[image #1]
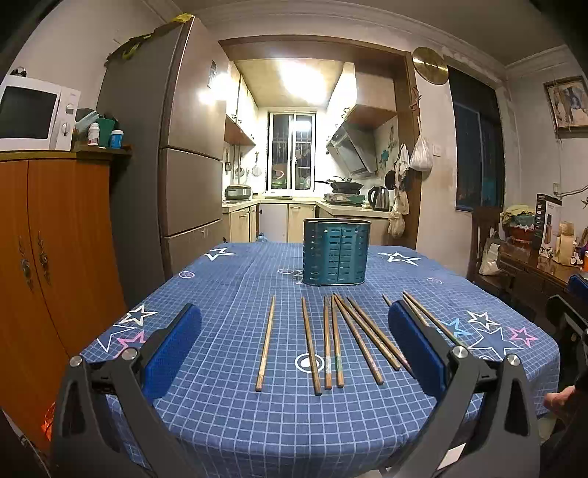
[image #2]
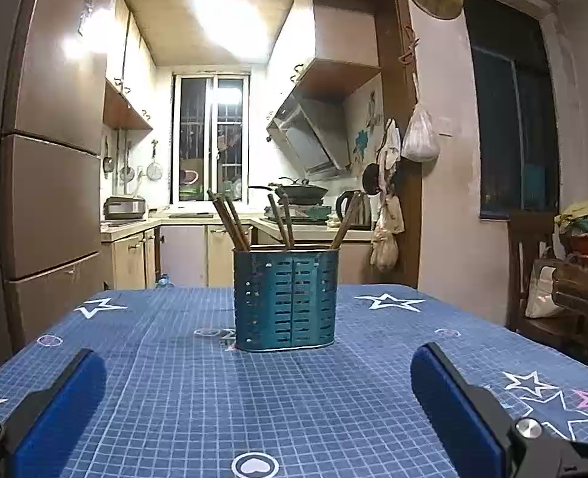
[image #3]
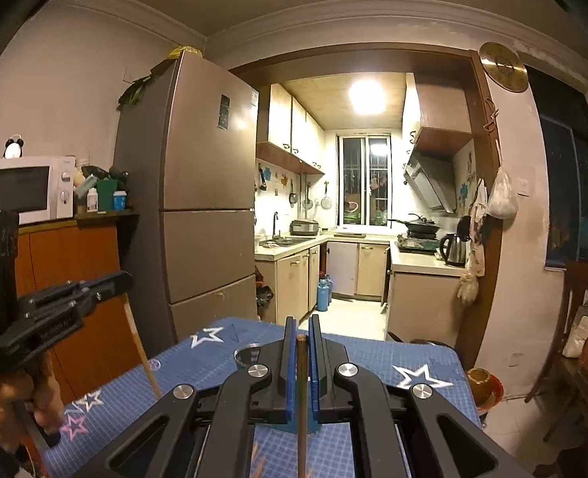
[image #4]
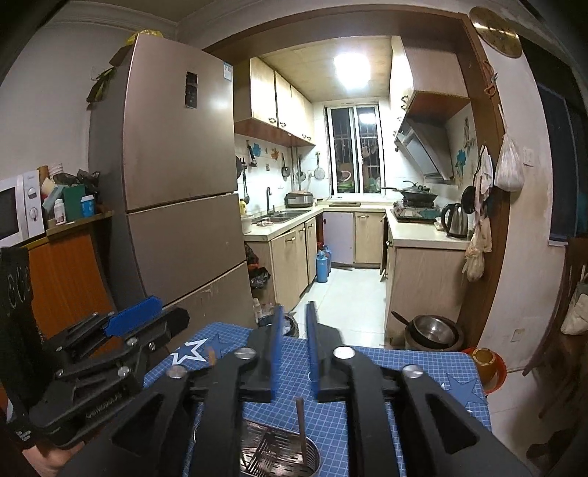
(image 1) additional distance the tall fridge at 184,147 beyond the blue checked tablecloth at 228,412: 63.6 cm
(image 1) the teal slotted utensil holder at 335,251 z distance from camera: 47.4 cm
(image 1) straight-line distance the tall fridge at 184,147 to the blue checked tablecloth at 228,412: 93.9 cm
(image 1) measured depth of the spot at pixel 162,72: 62.6 cm
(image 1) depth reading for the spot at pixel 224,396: 18.7 cm
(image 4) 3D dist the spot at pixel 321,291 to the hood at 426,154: 171.3 cm
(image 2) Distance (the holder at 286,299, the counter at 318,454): 25.1 cm
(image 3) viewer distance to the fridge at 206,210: 97.1 cm
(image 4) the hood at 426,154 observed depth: 157.9 cm
